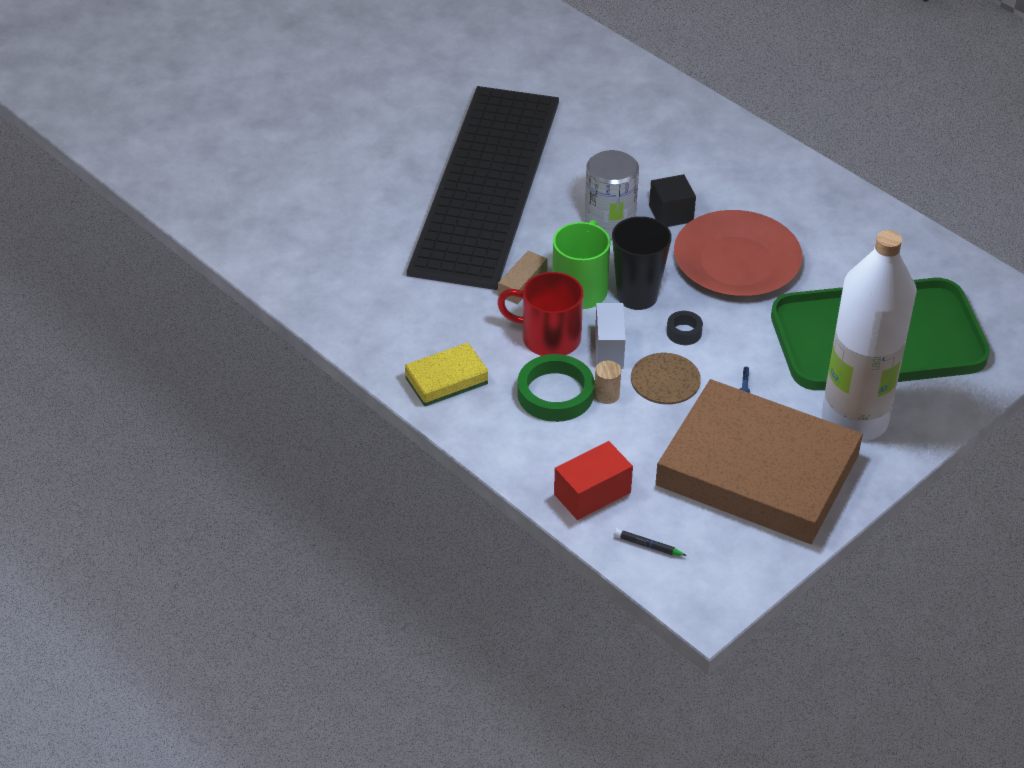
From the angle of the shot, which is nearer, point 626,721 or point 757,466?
point 757,466

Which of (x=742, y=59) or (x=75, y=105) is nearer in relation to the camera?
(x=75, y=105)

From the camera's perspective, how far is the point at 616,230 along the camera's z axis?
2.658m

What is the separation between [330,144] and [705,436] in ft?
2.691

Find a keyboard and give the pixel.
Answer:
(484, 189)

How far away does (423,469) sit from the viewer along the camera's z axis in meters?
3.428

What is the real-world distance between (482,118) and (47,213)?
1.274 metres

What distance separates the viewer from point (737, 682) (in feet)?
10.224

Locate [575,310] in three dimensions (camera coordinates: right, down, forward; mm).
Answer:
(84, -97, 2594)

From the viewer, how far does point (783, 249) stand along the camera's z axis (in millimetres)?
2776

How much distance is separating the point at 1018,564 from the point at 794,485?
1013mm

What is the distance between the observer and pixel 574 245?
8.921 ft

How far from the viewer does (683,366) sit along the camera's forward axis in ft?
8.604

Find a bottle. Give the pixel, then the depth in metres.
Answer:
(870, 340), 2.405 metres

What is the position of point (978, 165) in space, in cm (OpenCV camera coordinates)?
(95.7, -44.8, 402.0)

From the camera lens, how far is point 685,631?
2320mm

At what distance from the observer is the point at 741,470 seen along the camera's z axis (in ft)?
8.011

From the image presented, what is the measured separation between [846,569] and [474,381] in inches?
38.35

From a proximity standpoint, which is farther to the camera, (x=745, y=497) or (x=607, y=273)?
(x=607, y=273)
